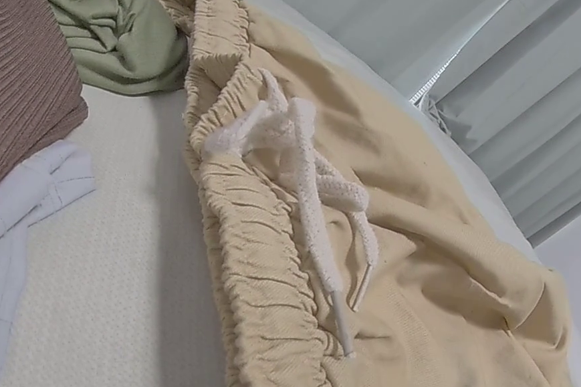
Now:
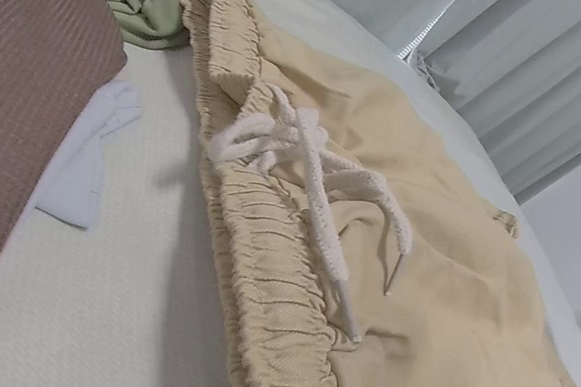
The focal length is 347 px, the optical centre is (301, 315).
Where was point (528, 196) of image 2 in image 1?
[540, 240]
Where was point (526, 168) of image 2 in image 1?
[538, 209]
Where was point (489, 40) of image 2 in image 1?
[500, 83]
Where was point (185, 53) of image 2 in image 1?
[174, 94]
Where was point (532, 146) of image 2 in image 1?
[544, 188]
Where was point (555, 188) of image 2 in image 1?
[568, 229]
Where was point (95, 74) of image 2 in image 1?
[16, 139]
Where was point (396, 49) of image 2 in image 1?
[406, 93]
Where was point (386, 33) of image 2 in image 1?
[397, 77]
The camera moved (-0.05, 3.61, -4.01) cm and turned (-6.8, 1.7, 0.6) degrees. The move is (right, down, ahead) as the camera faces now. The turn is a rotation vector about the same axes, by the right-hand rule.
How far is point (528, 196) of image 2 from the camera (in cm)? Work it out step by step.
Match in image 1: (540, 240)
Lens distortion: too large to triangulate
Depth ≈ 187.6 cm
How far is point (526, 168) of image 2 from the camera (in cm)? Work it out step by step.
Match in image 1: (538, 209)
Lens distortion: too large to triangulate
Depth ≈ 165.8 cm
